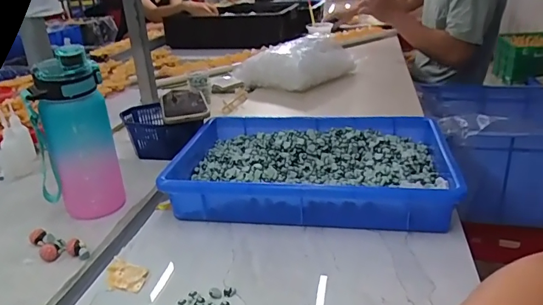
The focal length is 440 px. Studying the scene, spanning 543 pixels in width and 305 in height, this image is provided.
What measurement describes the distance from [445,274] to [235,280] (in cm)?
22.1

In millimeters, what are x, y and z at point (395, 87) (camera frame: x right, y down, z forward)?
(370, -193, 1299)

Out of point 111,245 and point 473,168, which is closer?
point 111,245

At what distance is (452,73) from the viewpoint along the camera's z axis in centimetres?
143.5

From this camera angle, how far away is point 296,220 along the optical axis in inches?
21.44

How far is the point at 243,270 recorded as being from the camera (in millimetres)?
474

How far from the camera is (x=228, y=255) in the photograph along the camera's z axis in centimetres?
50.0

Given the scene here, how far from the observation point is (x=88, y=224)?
22.36 inches

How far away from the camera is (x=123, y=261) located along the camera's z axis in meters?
0.483

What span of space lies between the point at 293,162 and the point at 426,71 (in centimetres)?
104.7

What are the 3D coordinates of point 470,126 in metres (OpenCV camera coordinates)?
(0.414, -0.053, 0.908)

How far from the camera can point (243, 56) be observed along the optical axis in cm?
143.2

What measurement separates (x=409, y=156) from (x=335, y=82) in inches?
24.25

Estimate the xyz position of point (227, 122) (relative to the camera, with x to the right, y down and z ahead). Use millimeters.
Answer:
(-76, -53, 753)

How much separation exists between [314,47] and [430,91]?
398 millimetres

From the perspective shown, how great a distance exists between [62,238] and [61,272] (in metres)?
0.067

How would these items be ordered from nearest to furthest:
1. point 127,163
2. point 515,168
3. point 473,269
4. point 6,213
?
point 473,269 → point 6,213 → point 127,163 → point 515,168

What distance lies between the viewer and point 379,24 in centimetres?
171.1

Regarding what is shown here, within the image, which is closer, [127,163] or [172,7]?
[127,163]

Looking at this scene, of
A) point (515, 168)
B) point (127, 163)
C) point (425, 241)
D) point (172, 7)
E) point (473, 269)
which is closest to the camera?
point (473, 269)

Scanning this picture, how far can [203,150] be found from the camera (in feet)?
2.289

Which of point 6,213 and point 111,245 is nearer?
point 111,245

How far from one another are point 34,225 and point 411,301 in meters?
0.480
